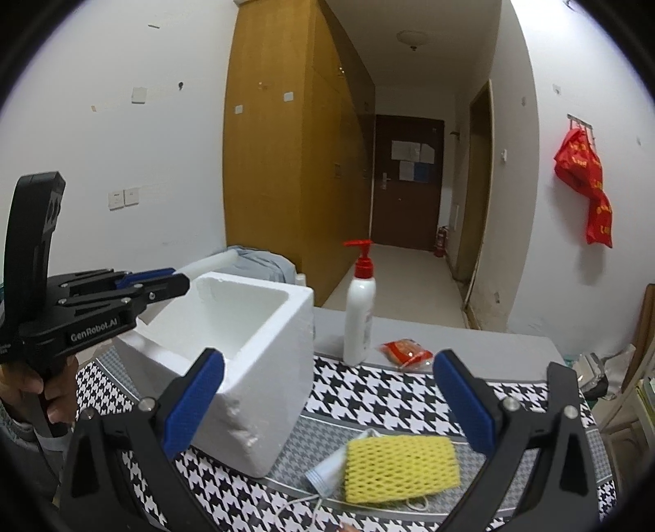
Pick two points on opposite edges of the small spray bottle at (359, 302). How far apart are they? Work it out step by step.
Actual span ≈ 4.0 cm
Edge pixels: (346, 302), (373, 303)
Span in the image = √((373 − 346)² + (303 − 302)²) = 27 px
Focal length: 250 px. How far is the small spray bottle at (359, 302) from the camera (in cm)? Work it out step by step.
Depth = focal length × actual span / span in the image = 250 × 4.0 / 27 = 37.0 cm
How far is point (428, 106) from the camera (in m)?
2.84
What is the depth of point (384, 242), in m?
3.86
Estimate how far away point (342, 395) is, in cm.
33.2
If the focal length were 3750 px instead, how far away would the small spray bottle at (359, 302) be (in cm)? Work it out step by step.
Depth = focal length × actual span / span in the image = 3750 × 4.0 / 27 = 555.6 cm
